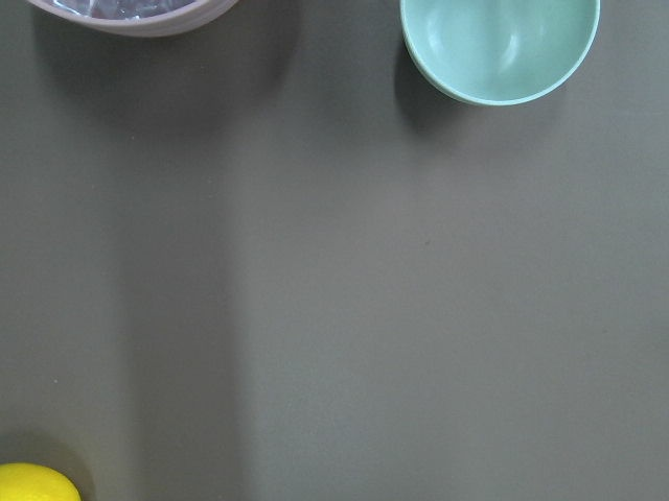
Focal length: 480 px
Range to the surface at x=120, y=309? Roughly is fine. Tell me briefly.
I'd estimate 382 millimeters.
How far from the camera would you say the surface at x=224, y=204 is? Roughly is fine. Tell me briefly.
It's 378 millimeters away.
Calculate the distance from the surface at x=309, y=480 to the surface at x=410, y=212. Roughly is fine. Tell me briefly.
The distance is about 234 millimeters.
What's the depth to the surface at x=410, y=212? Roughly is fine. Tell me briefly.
The depth is 382 millimeters.
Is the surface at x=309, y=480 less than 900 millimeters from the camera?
yes
